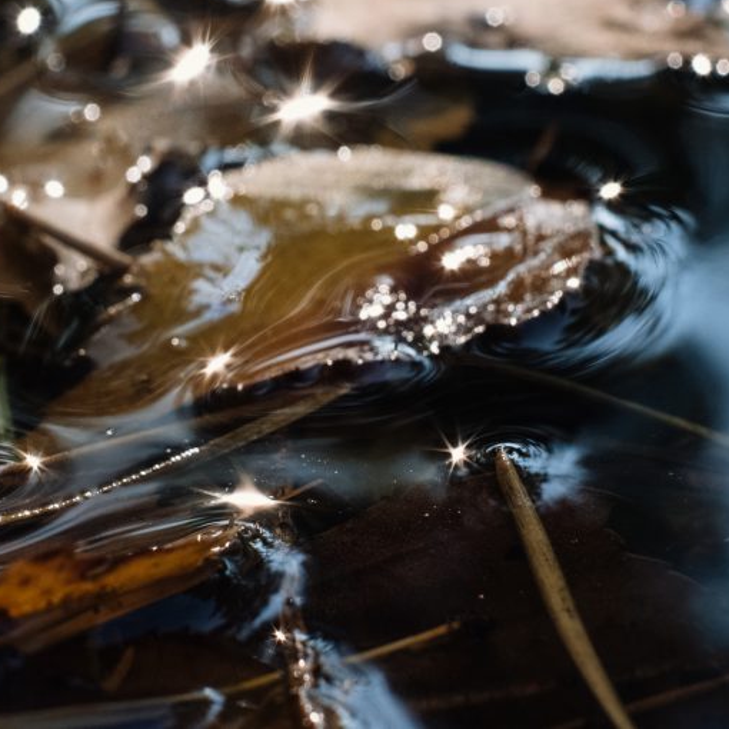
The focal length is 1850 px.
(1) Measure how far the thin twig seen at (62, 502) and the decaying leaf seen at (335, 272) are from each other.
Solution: The Euclidean distance from the thin twig seen at (62, 502) to the decaying leaf seen at (335, 272) measures 1.7 inches.
